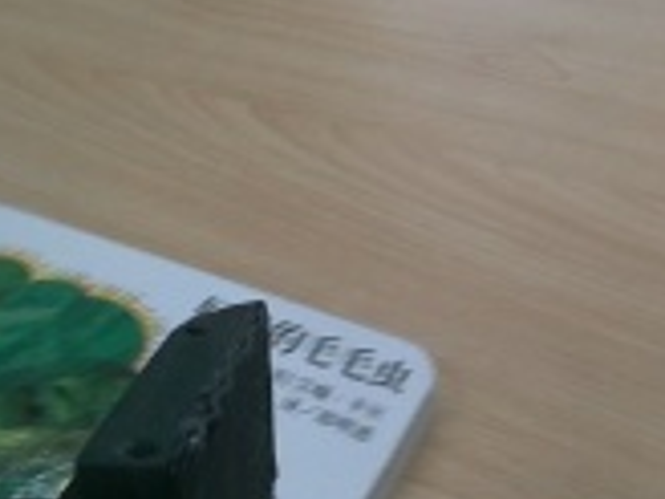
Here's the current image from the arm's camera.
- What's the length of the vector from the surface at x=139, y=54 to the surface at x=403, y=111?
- 10.1 cm
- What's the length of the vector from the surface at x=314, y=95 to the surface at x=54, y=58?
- 9.9 cm
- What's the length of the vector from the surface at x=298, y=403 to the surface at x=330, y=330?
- 1.9 cm
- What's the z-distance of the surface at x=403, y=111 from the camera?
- 26.9 cm
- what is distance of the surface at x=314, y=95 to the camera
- 28.2 cm
